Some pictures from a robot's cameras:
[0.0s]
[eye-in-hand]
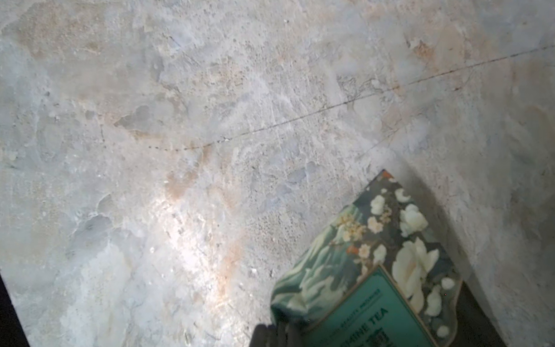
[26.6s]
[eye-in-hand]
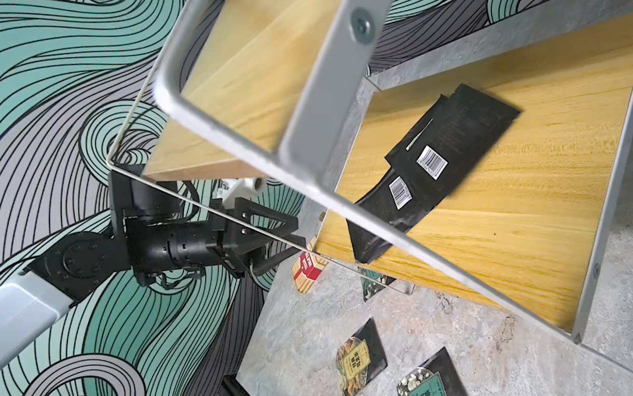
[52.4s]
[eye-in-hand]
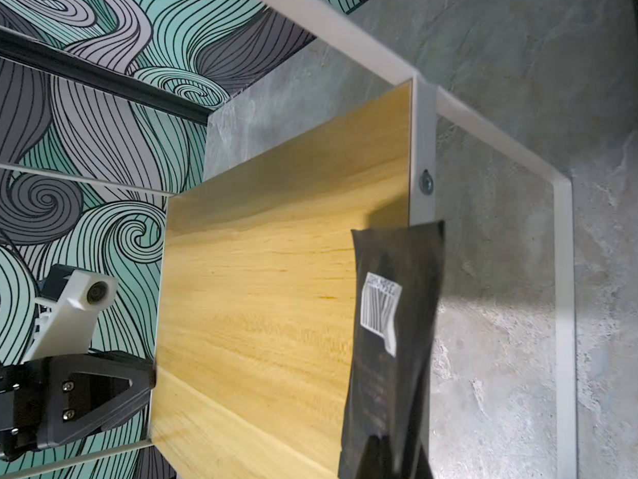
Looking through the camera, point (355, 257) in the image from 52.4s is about 4.9 inches away.
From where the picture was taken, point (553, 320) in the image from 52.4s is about 8.0 inches away.
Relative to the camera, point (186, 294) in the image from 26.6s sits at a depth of 30.3 inches.
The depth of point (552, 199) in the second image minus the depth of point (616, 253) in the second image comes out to -3.2 inches.
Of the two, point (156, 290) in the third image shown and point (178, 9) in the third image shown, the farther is point (156, 290) in the third image shown.
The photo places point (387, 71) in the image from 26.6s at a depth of 30.8 inches.
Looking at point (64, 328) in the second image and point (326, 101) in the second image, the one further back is point (64, 328) in the second image.
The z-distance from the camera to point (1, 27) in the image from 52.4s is 25.9 inches.
